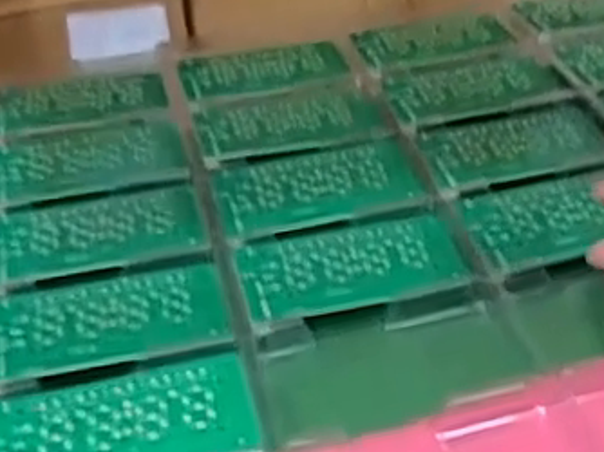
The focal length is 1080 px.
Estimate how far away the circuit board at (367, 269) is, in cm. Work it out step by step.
Opposite edges: (243, 290), (459, 249)
Real span: about 10.8 cm
Span in pixels = sqrt((459 - 243)^2 + (290 - 249)^2) = 220 px
Depth = focal length * real span / span in pixels = 1080 * 10.8 / 220 = 53.0 cm
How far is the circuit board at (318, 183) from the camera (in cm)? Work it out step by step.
Opposite edges: (219, 206), (413, 169)
Real span: about 10.8 cm
Span in pixels = sqrt((413 - 219)^2 + (206 - 169)^2) = 197 px
Depth = focal length * real span / span in pixels = 1080 * 10.8 / 197 = 59.2 cm
